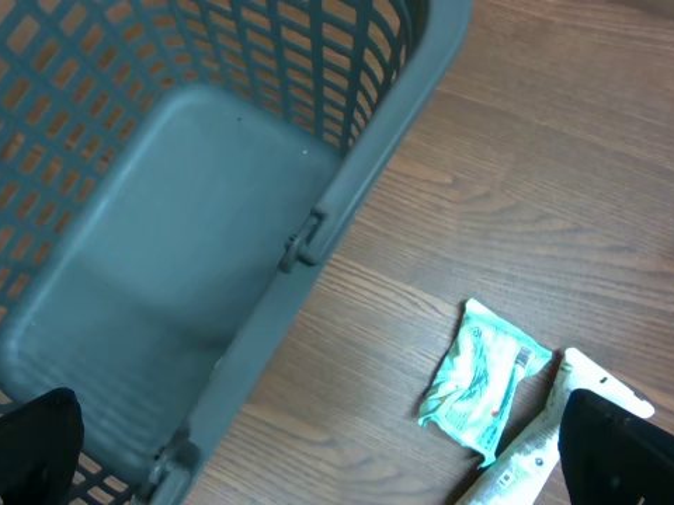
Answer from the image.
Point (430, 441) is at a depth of 42.5 cm.
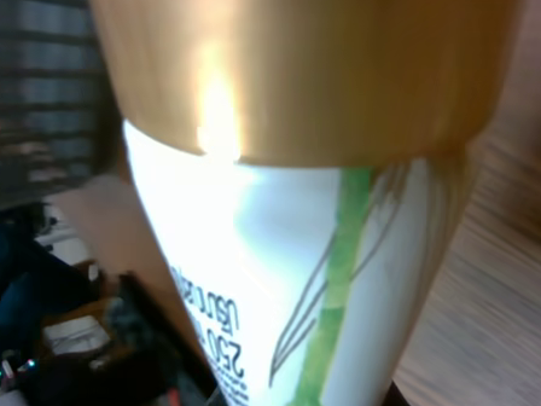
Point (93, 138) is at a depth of 51.9 cm.
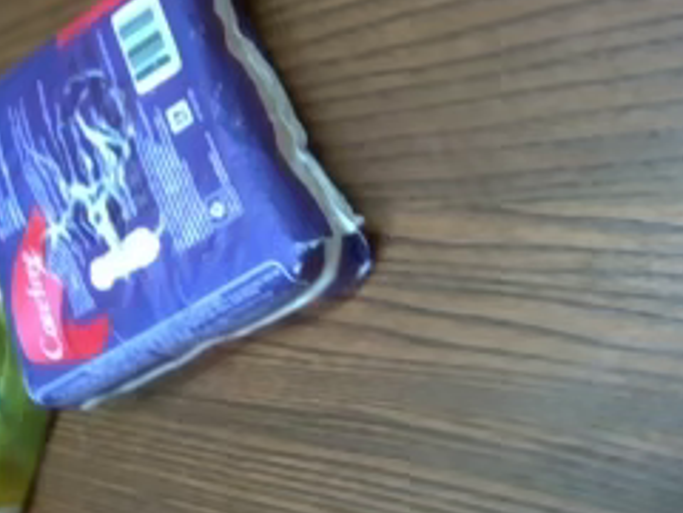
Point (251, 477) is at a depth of 33.9 cm.
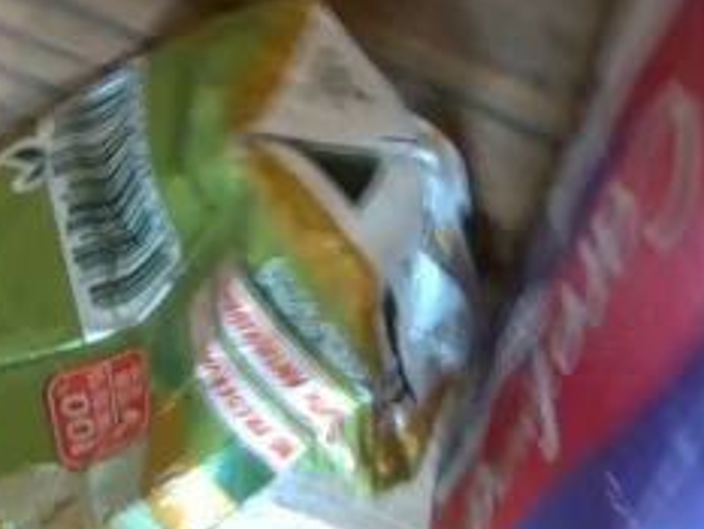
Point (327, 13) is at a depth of 11.6 cm.
